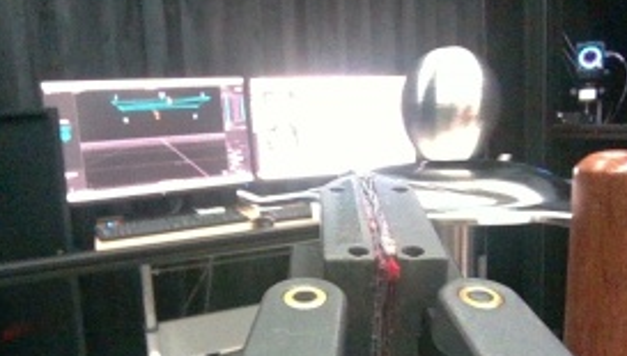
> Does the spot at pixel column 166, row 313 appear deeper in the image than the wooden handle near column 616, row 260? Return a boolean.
True
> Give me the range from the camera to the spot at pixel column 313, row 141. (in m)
1.735 m.
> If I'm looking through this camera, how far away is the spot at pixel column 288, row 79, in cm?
169.3 cm.
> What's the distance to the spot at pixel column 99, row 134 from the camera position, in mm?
1472 mm.
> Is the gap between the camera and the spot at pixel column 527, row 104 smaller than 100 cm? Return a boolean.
False
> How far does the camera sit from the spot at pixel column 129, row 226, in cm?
143.5 cm.
